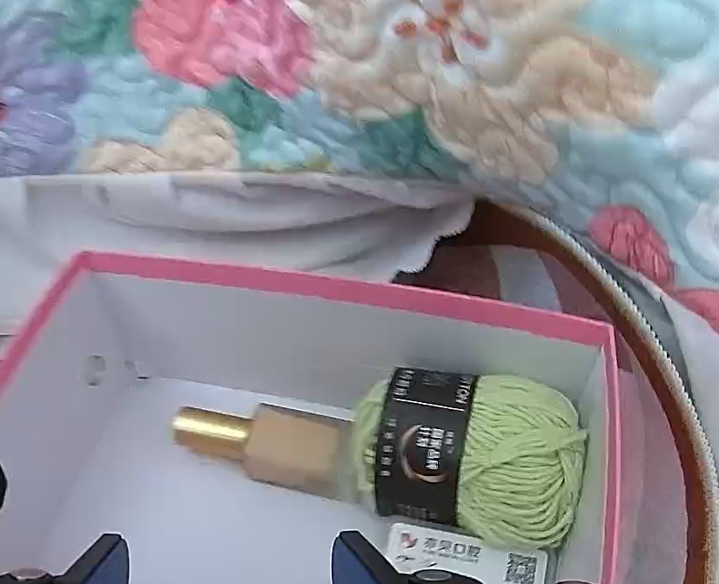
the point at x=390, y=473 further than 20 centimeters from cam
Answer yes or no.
Yes.
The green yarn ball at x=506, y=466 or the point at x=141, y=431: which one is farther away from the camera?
The point at x=141, y=431.
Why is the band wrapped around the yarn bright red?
It isn't red; the band is black.
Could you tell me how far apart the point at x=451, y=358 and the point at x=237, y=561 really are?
15.1 centimeters.
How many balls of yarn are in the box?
There is one ball of yarn in the box.
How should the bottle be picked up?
Grip it gently but firmly around its body rather than by the cap, since it may be glass.
